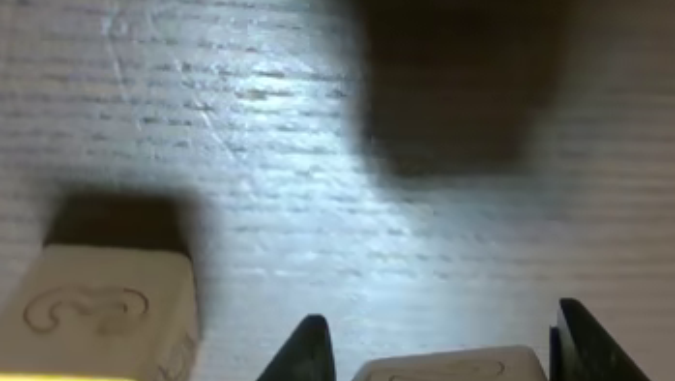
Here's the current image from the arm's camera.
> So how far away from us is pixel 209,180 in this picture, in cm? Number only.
12.1
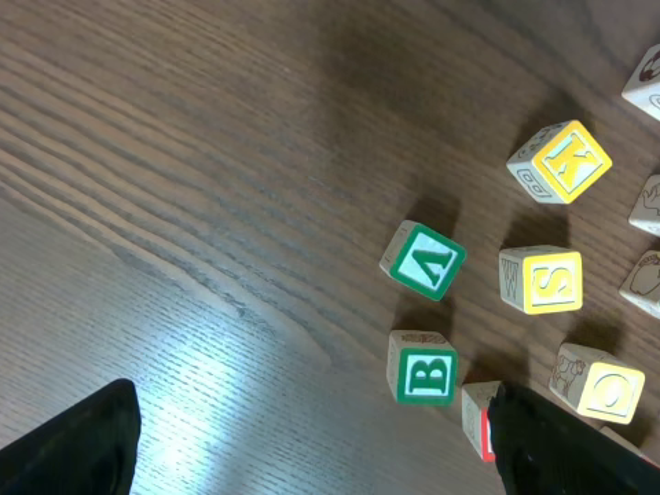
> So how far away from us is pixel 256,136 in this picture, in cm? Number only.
24.4
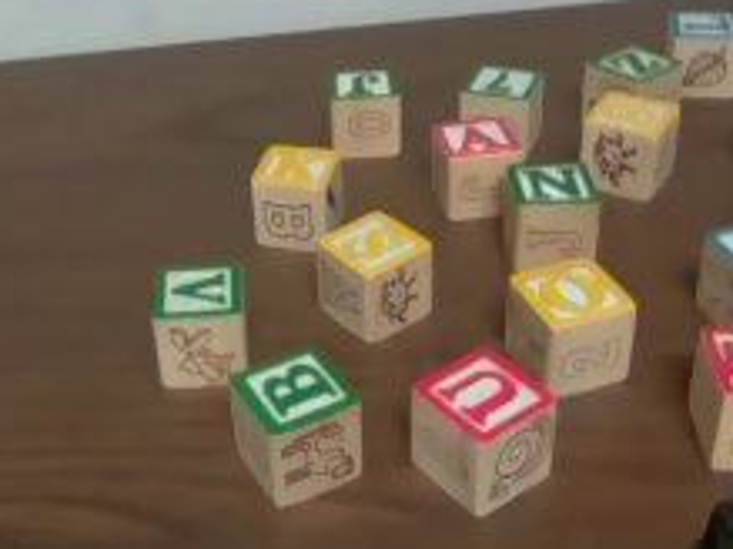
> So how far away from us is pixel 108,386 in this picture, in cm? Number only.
37.4
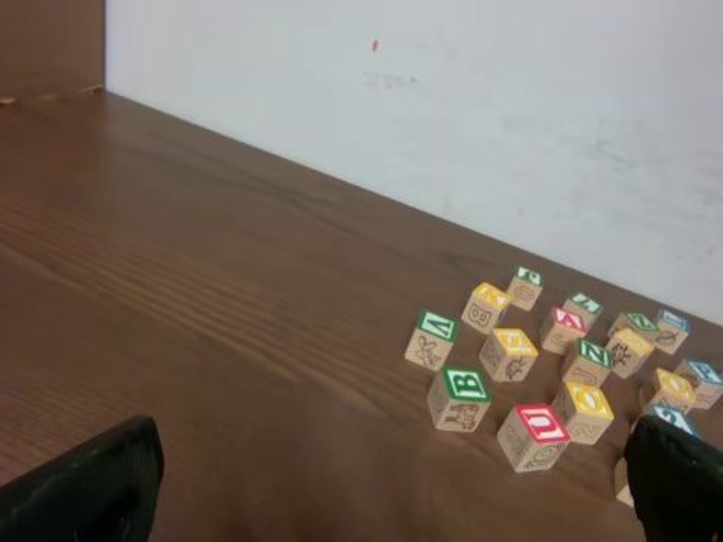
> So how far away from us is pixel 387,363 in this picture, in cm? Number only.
36.4
